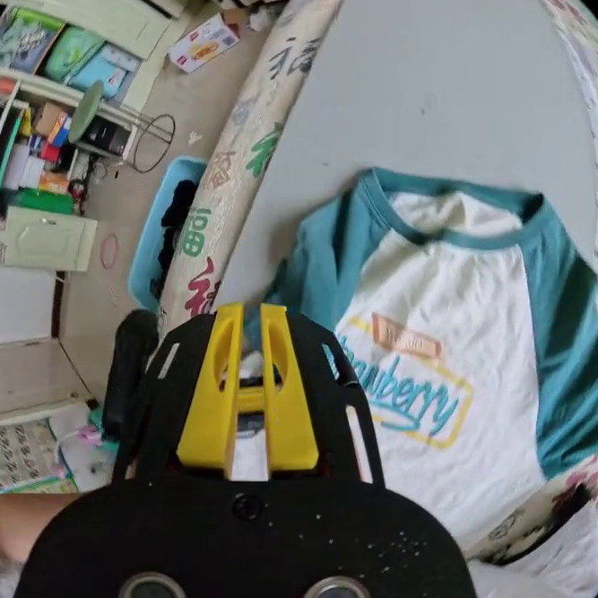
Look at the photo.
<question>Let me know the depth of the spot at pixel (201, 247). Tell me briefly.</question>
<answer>Looks like 420 mm.</answer>
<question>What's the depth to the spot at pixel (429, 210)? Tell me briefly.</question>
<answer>Approximately 275 mm.</answer>
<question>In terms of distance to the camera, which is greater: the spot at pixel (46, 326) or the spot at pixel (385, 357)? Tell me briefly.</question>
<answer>The spot at pixel (46, 326), I'd say.</answer>
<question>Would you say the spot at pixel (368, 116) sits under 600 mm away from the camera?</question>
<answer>Yes.</answer>
